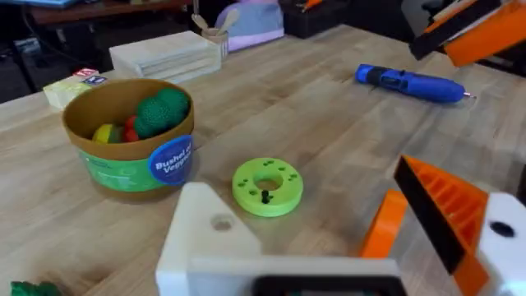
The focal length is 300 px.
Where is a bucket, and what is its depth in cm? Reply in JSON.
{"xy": [116, 161], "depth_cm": 31.1}
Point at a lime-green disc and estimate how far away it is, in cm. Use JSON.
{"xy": [267, 181], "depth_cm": 40.7}
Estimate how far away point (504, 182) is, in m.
0.432
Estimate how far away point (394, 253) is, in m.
0.332
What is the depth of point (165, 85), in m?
0.394
